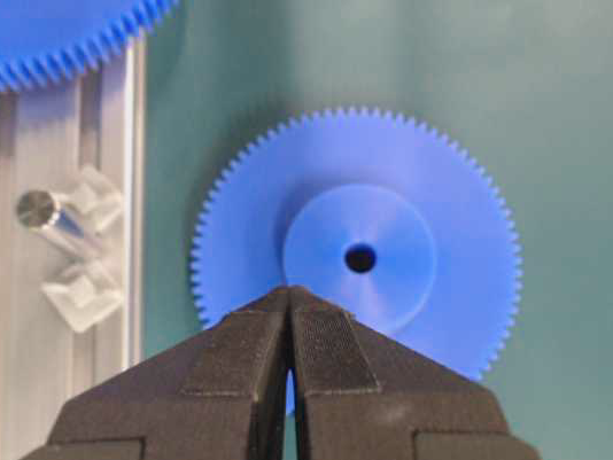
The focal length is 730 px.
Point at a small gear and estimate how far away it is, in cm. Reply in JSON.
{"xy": [357, 205], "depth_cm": 27.6}
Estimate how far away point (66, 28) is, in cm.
25.7
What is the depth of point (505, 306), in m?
0.278
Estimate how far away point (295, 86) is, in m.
0.307
